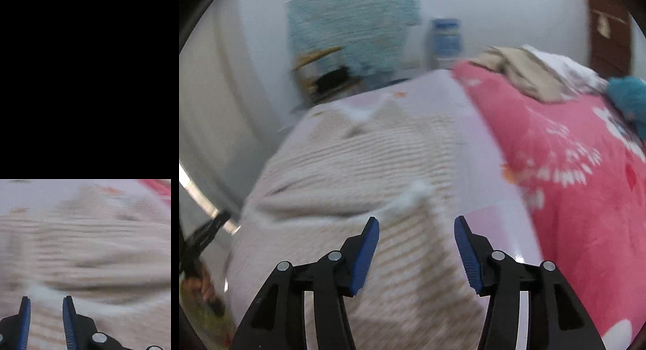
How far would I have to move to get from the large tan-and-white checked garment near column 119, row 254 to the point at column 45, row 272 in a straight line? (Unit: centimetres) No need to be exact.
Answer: 11
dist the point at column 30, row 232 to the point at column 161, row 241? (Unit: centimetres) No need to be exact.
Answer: 23
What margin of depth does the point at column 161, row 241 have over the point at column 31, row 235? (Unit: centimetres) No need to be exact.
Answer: 8
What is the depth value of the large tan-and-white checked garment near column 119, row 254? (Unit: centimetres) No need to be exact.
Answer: 25
